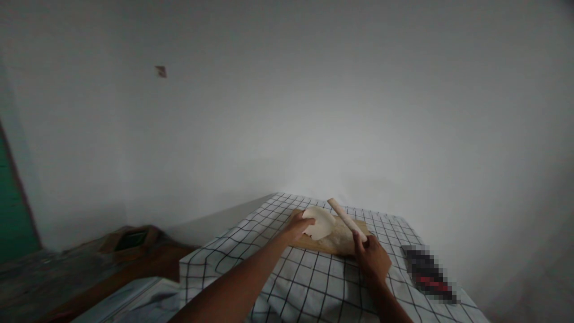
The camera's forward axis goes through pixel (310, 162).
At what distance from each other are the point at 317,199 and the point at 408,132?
1.972 feet

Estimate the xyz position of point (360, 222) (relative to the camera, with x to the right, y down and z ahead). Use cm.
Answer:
(20.6, 32.6, 58.4)

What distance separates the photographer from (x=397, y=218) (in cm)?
67.7

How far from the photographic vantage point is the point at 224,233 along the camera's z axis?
442 millimetres

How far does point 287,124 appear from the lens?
2.246 feet

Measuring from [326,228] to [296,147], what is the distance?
1.540 feet

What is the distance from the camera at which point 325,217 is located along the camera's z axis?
19.37 inches

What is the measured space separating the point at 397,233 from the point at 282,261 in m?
0.47

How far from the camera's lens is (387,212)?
70.3 centimetres

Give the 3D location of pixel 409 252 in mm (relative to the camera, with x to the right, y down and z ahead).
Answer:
(298, 362, 429)

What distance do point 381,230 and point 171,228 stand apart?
1427 mm

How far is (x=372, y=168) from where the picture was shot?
0.68 metres

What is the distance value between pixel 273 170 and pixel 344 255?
0.54 meters

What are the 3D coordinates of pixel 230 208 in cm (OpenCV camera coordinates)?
(-48.1, 36.3, 85.2)

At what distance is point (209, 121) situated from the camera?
0.76 metres

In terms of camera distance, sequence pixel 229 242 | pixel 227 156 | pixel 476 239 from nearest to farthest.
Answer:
pixel 229 242
pixel 476 239
pixel 227 156

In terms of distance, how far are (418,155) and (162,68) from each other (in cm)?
139.6

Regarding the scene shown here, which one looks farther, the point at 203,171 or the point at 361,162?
the point at 203,171

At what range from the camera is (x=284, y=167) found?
73.9 cm

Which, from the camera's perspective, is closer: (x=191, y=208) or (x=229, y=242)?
(x=229, y=242)

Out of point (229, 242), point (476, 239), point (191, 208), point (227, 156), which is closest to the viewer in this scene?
point (229, 242)

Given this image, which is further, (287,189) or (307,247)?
(287,189)

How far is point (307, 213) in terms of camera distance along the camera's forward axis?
19.26 inches
